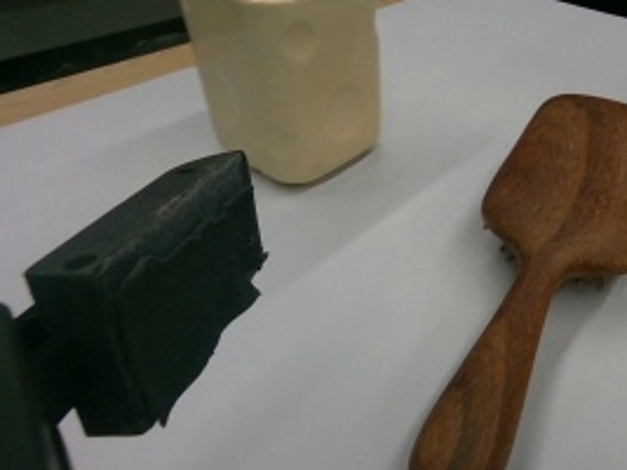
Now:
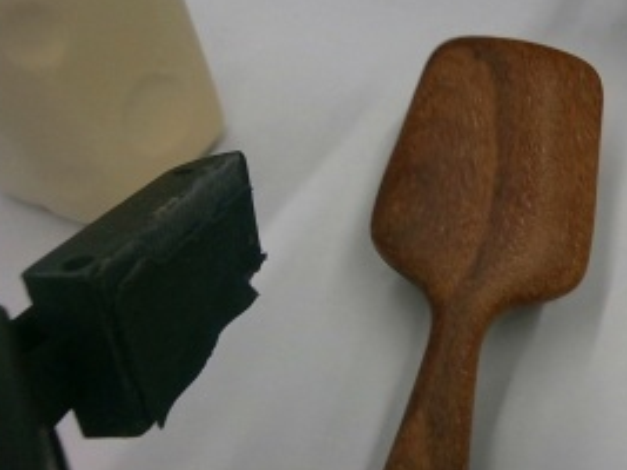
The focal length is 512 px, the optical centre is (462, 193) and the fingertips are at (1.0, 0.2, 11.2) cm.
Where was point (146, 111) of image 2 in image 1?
[340, 108]
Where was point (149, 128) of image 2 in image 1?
[337, 120]
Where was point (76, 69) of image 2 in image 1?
[313, 66]
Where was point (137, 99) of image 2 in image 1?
[337, 98]
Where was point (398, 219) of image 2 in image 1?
[503, 199]
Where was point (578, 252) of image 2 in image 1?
out of view
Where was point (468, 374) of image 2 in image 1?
[542, 304]
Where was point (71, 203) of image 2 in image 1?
[275, 162]
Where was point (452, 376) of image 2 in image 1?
[530, 302]
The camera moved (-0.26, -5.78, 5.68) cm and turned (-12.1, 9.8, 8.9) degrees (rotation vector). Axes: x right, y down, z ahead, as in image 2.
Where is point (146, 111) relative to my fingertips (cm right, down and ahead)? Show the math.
Match in image 1: (340, 108)
Lens distortion: small
Corrected for the turn = (340, 108) rotated by (12.1, -9.8, -8.9) degrees = (210, 12)
Disparity in y = 12 - 111 = -99 px
Pixels from centre = 12 - 193 = -181 px
Depth = (focal length * move down - pixels from centre * move ahead) / disparity = (512 * (-5.78) - (-181) * 5.68) / (-99) = (-2959.36 - (-1028.08)) / (-99) = -1931.28 / (-99) = 19.5 cm
Right of the camera ≈ -12.2 cm
Down from the camera ≈ -3.1 cm
Offset = (right, down, depth) - fingertips = (-12.2, -3.1, 19.5) - (1.0, 0.2, 11.2) = (-13.2, -3.3, 8.3) cm
Between the fingers? no
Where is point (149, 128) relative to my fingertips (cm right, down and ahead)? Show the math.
Match in image 1: (337, 120)
Lens distortion: small
Corrected for the turn = (337, 120) rotated by (12.1, -9.8, -8.9) degrees = (209, 27)
Disparity in y = 27 - 128 = -101 px
Pixels from centre = 27 - 193 = -166 px
Depth = (focal length * move down - pixels from centre * move ahead) / disparity = (512 * (-5.78) - (-166) * 5.68) / (-101) = (-2959.36 - (-942.88)) / (-101) = -2016.48 / (-101) = 20.0 cm
Right of the camera ≈ -12.4 cm
Down from the camera ≈ -2.6 cm
Offset = (right, down, depth) - fingertips = (-12.4, -2.6, 20.0) - (1.0, 0.2, 11.2) = (-13.4, -2.8, 8.8) cm
Between the fingers? no
